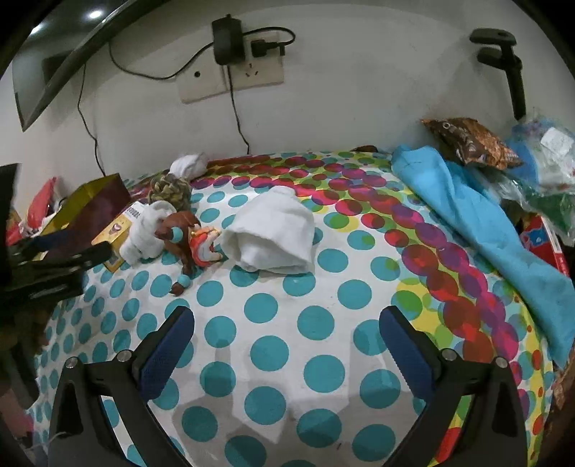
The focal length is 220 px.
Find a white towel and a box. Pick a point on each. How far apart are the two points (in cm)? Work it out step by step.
White towel: at (270, 234), depth: about 14.5 cm
Box: at (116, 231), depth: about 20.0 cm
Difference across the image: about 18.5 cm
Depth difference = 20.0 - 14.5 = 5.5 cm
Total distance = sqrt(difference across the image^2 + depth difference^2) = sqrt(18.5^2 + 5.5^2) = 19.3 cm
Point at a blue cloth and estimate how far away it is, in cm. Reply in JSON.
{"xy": [442, 184], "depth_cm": 19.0}
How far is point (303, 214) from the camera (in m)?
0.163
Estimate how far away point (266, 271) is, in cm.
17.5
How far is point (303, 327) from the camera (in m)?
0.138
